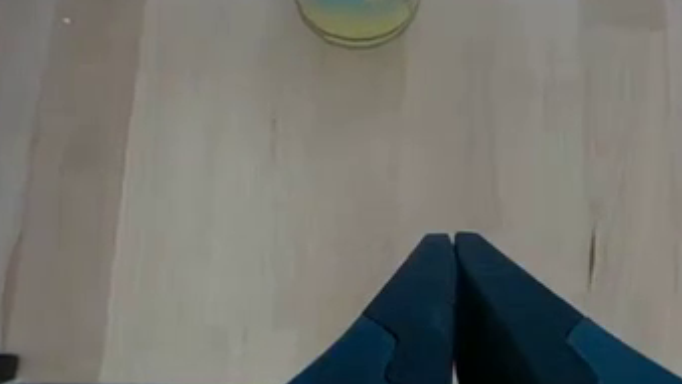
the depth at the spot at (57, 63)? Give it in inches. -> It's 13.7 in away.
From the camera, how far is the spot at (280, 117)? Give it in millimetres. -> About 340 mm.
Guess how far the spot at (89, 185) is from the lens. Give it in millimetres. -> Somewhere near 339 mm.
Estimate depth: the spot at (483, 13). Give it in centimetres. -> The spot at (483, 13) sits about 34.4 cm away.
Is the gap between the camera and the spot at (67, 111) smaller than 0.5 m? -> yes
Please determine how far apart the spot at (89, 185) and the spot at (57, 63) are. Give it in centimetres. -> Approximately 6.9 cm.
